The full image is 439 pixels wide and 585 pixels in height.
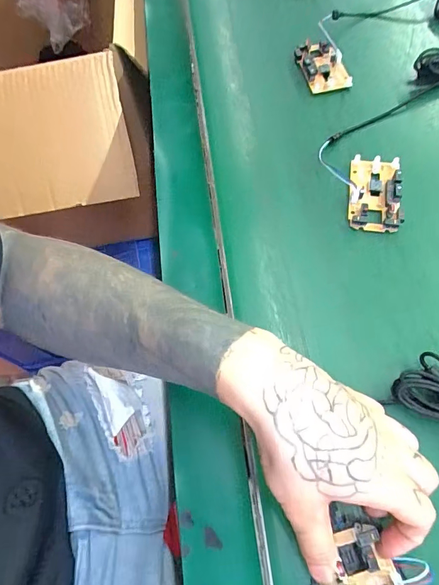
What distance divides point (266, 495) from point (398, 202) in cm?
26.9

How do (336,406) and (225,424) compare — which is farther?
(225,424)

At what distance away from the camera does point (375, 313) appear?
31.6cm

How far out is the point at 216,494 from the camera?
10.49 inches

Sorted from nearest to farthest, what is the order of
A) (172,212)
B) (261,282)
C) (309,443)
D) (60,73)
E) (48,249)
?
(309,443), (48,249), (261,282), (172,212), (60,73)

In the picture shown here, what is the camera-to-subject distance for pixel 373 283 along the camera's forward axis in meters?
0.33

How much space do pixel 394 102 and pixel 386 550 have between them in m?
0.42

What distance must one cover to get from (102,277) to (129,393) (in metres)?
0.23

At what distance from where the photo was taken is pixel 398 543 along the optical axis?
9.15 inches

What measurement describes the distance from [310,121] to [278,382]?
31.9cm

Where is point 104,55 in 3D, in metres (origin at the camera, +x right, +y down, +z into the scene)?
(-0.146, -0.302, 0.498)

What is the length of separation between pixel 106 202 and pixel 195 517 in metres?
0.38

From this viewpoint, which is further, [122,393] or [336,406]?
[122,393]

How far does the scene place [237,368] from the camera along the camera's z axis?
0.21 m

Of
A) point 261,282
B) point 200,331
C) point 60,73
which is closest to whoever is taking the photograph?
point 200,331

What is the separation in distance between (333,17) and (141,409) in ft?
1.73

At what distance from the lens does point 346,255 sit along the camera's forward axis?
34.2 centimetres

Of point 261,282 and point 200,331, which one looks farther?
point 261,282

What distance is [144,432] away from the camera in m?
0.45

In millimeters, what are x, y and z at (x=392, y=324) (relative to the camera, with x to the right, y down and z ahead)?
(137, 26, 311)

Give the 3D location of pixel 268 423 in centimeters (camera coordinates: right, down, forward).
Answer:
(2.5, 6.6, 19.7)

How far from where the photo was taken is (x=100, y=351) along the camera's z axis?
10.18 inches

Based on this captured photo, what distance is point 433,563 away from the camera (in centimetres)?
24.8
